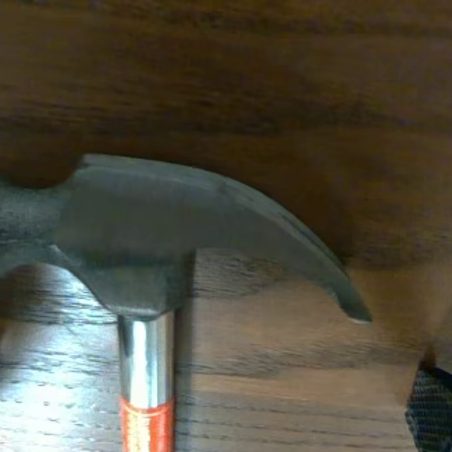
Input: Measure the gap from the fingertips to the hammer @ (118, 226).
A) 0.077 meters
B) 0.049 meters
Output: B
